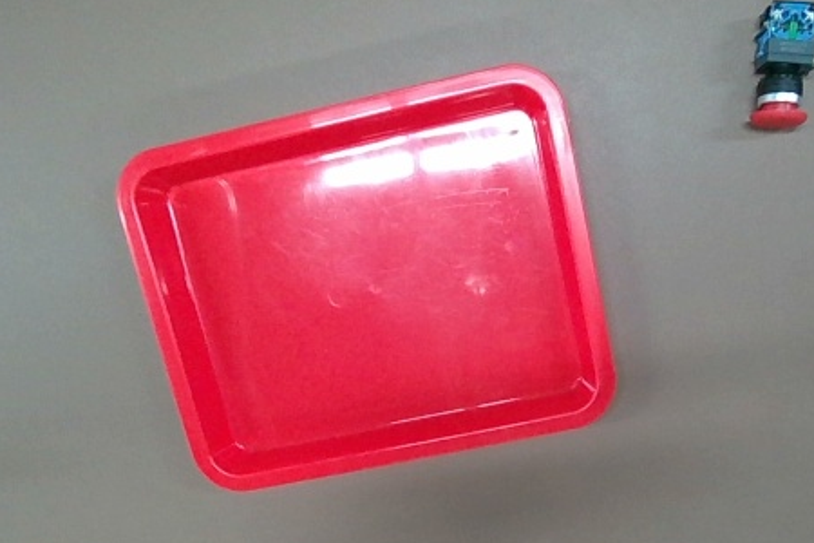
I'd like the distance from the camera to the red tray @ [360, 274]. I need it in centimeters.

about 53.8 centimeters

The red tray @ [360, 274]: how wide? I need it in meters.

about 0.331 meters

